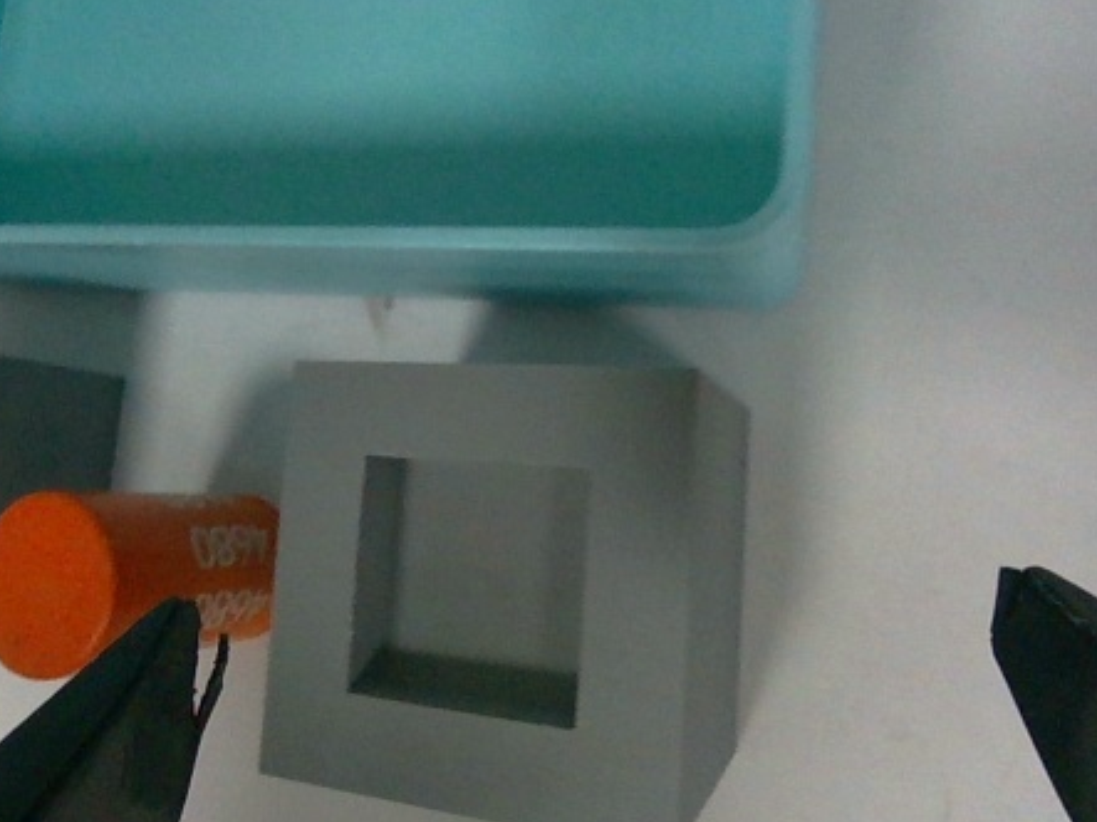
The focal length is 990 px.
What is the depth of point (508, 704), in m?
0.20
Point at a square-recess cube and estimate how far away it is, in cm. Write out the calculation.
Position in the image: (503, 746)
Edge pixels: (492, 819), (528, 368)
Size in pixels = √((528 - 492)² + (819 - 368)²) = 452 px
Actual size ≈ 8.7 cm
Depth = focal length · actual size / size in pixels = 990 · 8.7 / 452 = 19.1 cm
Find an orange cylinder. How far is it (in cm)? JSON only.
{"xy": [110, 575], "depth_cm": 23.4}
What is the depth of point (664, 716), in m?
0.18
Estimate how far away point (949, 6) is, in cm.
25.5
